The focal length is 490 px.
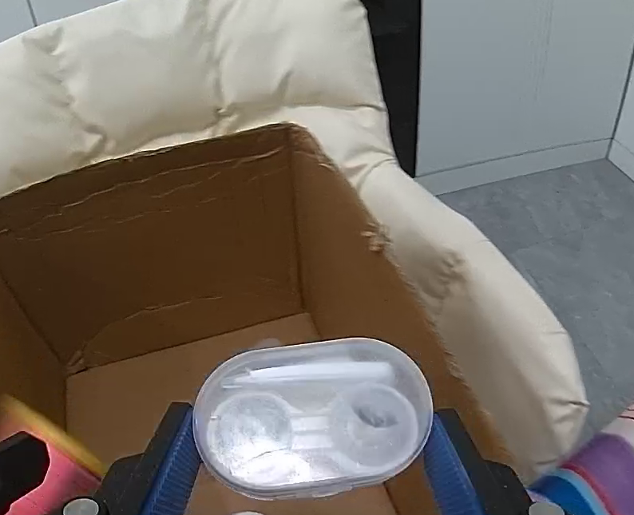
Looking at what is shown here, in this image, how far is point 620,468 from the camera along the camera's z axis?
0.31 m

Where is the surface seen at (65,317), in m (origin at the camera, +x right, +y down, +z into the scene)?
(-0.233, 0.053, 0.412)

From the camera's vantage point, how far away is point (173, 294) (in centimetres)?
44.0

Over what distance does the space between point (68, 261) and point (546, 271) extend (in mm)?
1038

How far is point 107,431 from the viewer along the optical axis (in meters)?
0.41

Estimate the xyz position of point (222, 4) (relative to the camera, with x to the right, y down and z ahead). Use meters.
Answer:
(-0.102, -0.280, 0.484)

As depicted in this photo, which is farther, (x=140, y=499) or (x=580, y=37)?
(x=580, y=37)

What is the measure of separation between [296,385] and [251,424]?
0.050 feet

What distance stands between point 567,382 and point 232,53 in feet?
1.49

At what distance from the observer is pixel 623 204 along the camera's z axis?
1.25 metres

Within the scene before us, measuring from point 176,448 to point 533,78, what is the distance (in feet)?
4.29

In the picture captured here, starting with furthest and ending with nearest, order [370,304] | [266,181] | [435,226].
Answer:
[435,226]
[266,181]
[370,304]

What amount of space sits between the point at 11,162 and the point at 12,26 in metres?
0.47

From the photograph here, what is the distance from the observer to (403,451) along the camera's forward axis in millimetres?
112

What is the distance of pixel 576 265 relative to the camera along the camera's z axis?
3.591 feet

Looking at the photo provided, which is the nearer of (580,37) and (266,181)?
(266,181)

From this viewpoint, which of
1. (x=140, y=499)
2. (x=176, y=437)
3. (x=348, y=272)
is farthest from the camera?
(x=348, y=272)

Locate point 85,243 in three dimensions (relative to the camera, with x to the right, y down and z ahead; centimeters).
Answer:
(-18.8, -1.4, 37.1)

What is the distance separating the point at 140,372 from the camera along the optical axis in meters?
0.45

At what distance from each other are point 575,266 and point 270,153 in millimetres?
988

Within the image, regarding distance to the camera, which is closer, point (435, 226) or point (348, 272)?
point (348, 272)

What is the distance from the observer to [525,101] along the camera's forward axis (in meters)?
1.18

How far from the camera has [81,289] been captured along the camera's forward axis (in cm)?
40.0
